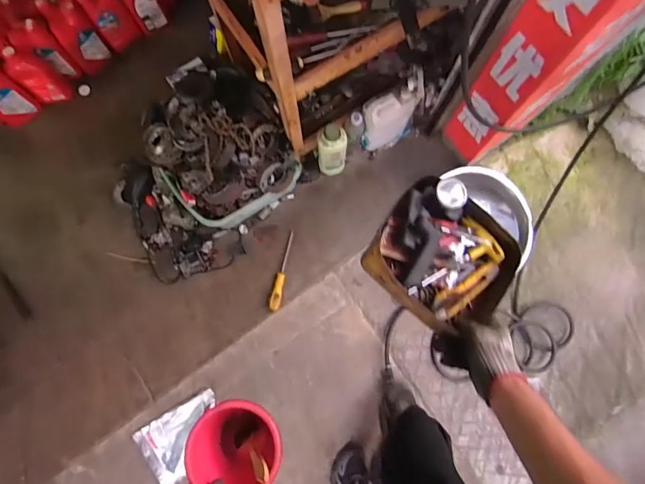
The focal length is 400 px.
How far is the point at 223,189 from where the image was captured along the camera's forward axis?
114.1 cm

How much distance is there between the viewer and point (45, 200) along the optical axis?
4.520 ft

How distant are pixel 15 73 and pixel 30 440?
3.712ft

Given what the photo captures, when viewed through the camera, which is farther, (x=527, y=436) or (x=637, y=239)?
(x=637, y=239)

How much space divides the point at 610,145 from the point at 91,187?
1.99 metres

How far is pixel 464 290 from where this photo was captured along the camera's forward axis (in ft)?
2.04

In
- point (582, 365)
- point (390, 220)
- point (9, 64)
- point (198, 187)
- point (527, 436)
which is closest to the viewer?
point (527, 436)

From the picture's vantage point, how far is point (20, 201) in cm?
138.7

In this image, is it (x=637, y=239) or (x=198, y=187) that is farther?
(x=637, y=239)

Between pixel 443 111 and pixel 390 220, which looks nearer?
pixel 390 220

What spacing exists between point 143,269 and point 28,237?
1.399 feet

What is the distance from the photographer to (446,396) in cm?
135.4

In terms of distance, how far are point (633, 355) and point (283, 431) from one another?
1333 millimetres

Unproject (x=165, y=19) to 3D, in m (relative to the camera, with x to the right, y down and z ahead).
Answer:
(-0.580, -0.826, 1.479)

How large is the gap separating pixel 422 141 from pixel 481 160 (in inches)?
9.25

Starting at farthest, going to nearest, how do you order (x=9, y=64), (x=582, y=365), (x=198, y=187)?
(x=582, y=365) > (x=9, y=64) > (x=198, y=187)

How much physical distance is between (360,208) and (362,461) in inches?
31.24

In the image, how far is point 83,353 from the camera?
4.415ft

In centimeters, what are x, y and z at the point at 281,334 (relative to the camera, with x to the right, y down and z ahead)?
(-12.9, 29.0, 128.5)

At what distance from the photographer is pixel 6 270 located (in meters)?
1.34

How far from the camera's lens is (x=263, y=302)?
129.0 centimetres

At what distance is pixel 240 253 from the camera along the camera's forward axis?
4.325 feet

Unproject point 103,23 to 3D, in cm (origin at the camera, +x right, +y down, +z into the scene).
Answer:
(-74.3, -74.5, 136.1)
